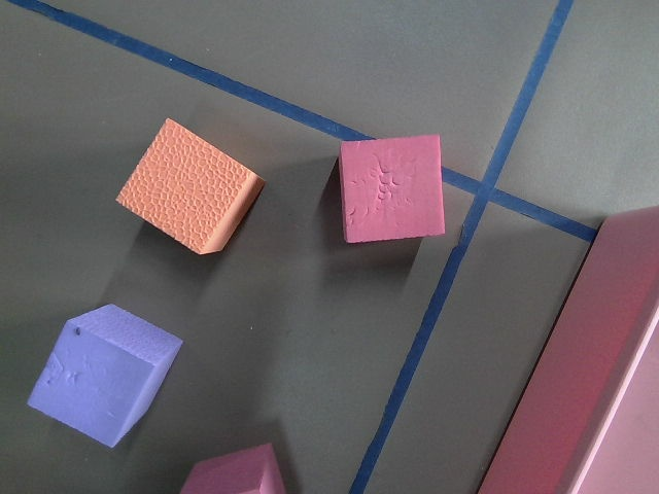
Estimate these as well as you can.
What's the camera depth reading for the point at (44, 231)?
13.6 in
Given the point at (150, 325) and the point at (543, 442), return the one farther from the camera.
the point at (150, 325)
How long would a straight line from the point at (628, 444) to the point at (543, 442) be?
4.1 in
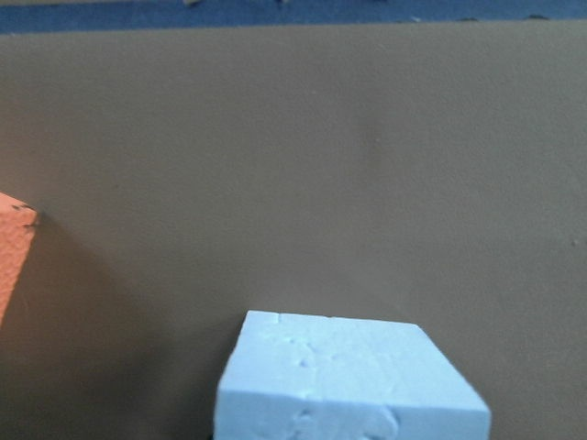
What's the camera depth reading for the point at (114, 118)?
5.8 in
How long would a straight line from the point at (114, 118) to the point at (277, 150) be?
2.2 in
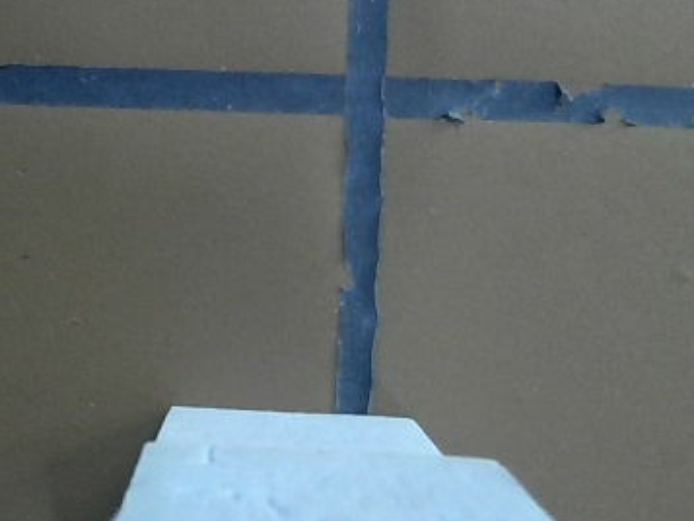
What's the camera depth reading for the point at (529, 69)?
8.9 in
How long would a straight line from the point at (415, 271) to the point at (146, 315) be?
2.6 in
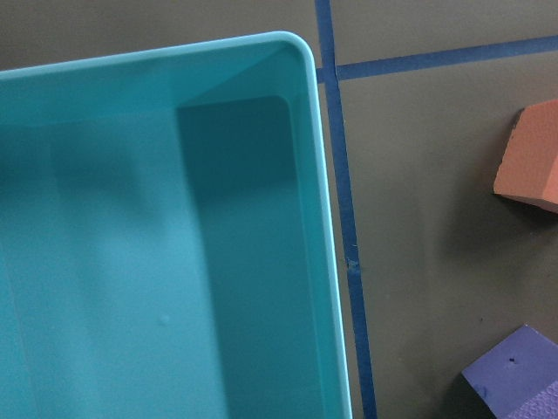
What's the camera depth reading for the point at (84, 56)?
10.9 in
How long would a straight line from the point at (119, 330) to the point at (84, 56) be?
7.7 in
